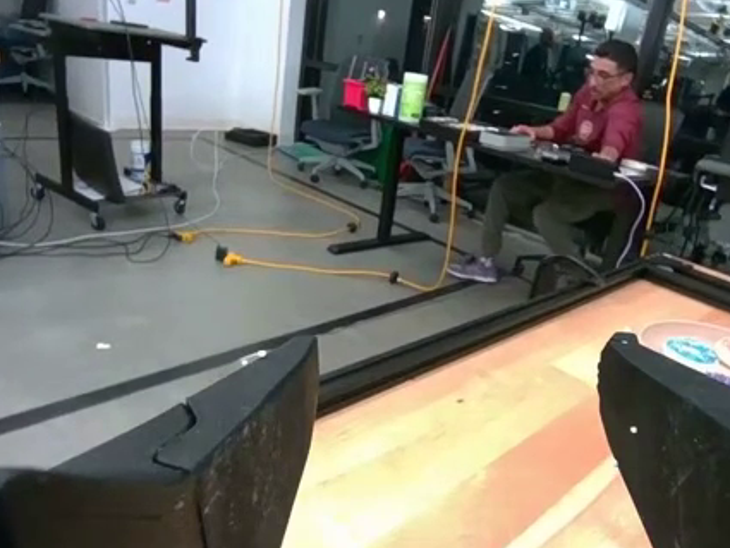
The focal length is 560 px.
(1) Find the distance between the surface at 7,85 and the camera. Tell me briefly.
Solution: 3.86 m.
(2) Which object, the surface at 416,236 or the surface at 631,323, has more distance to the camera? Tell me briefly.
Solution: That's the surface at 416,236.
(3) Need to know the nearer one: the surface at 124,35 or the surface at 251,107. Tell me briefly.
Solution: I'd say the surface at 124,35.
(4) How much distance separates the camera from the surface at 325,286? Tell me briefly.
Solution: About 2.46 m from the camera.
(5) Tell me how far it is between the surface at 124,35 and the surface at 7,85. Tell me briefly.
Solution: Just about 1.87 m.
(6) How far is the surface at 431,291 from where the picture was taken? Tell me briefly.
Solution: Looks like 2.55 m.
